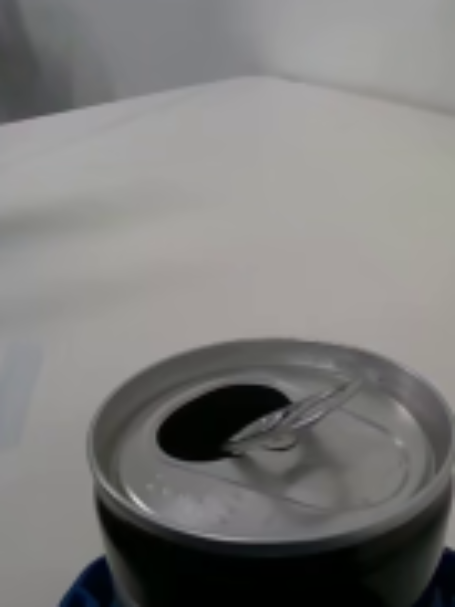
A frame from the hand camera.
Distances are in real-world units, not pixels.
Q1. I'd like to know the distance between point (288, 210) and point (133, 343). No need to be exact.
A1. 0.18 m

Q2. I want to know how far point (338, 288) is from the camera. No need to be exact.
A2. 0.35 m

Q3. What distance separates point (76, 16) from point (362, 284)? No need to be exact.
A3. 1.25 m

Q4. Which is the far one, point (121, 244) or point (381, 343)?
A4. point (121, 244)

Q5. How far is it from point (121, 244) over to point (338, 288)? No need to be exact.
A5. 0.15 m

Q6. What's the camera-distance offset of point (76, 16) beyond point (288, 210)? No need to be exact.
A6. 0.93 m

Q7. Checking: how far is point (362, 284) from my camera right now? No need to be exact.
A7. 0.35 m

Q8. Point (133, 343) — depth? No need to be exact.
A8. 0.32 m

